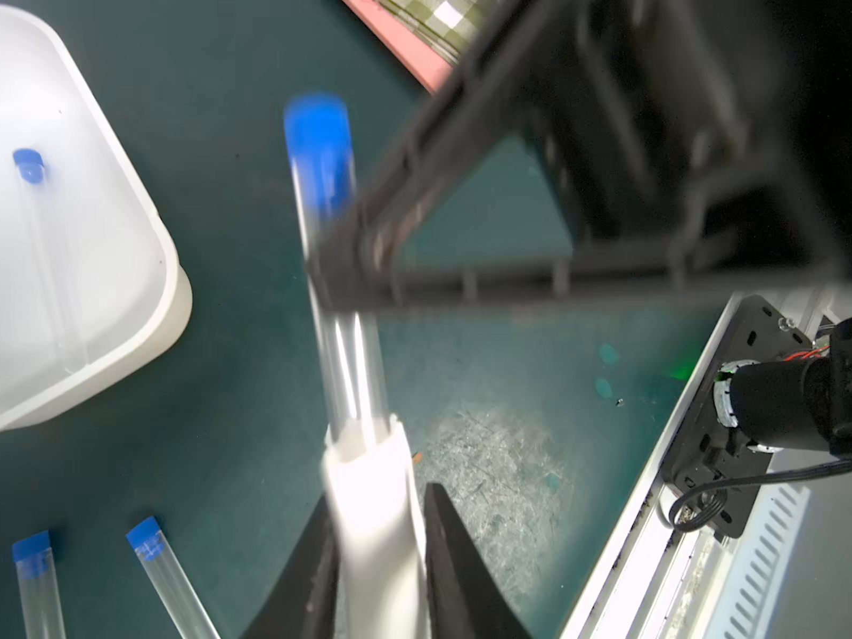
left/right distance from the fingertips to the small blue cap at x=316, y=121
Answer:
1.5 cm left.
How far is the fingertip position from the tube at x=32, y=551?
A: 45.3 cm
B: 25.1 cm
C: 81.4 cm
Answer:
B
Should the gripper go up or down in the onboard camera view so it's aimed squarely at the small blue cap at x=316, y=121?
A: down
B: up
Answer:
B
How far ahead of the fingertips is the small blue cap at x=316, y=121, measured along the gripper's pointing direction?
Answer:
2.6 cm.
